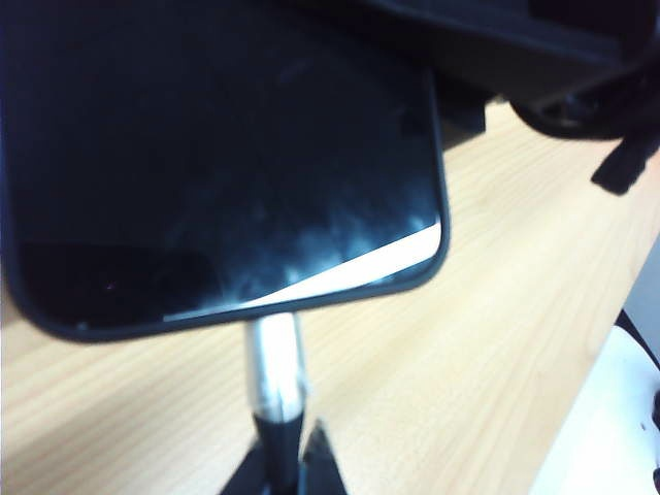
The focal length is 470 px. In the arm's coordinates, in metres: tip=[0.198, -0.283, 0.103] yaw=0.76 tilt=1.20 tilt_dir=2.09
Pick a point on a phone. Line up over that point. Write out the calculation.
Phone: pixel (217, 162)
Going straight down, the gripper lands at: (178, 488)
Gap right in the picture ≈ -0.033 m (as if seen from straight overhead; perspective puts the point's pixel right of the landing spot)
Gap up in the picture ≈ 0.032 m
Picture right, in the arm's axes = (cos(yaw), sin(yaw)) = (cos(0.76), sin(0.76)) = (0.725, 0.689)
Picture up, in the arm's axes = (-sin(yaw), cos(yaw)) = (-0.689, 0.725)
Move = gap right · picture right + gap up · picture up = -0.033 · (0.725, 0.689) + 0.032 · (-0.689, 0.725) = (-0.046, 0.000) m
New position = tip + move = (0.198, -0.283) + (-0.046, 0.000) = (0.152, -0.283) m
Length of the move = √((-0.046)² + 0.000²) = 0.046 m
Lined up already (within 0.02 m)? 0.046 ≥ 0.02, so no
